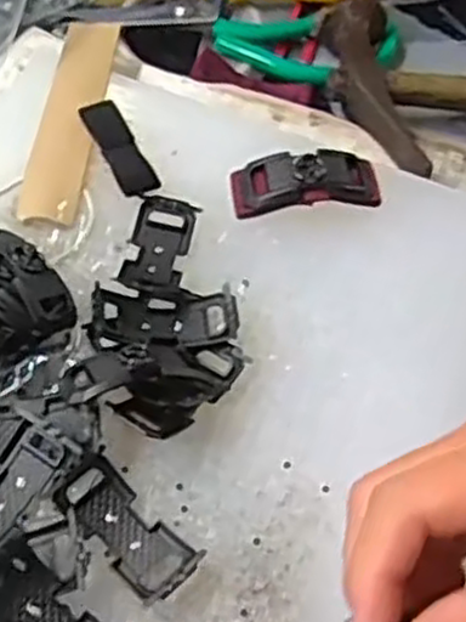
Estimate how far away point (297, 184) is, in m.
0.378
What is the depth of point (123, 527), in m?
0.303
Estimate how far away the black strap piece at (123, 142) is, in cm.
40.0
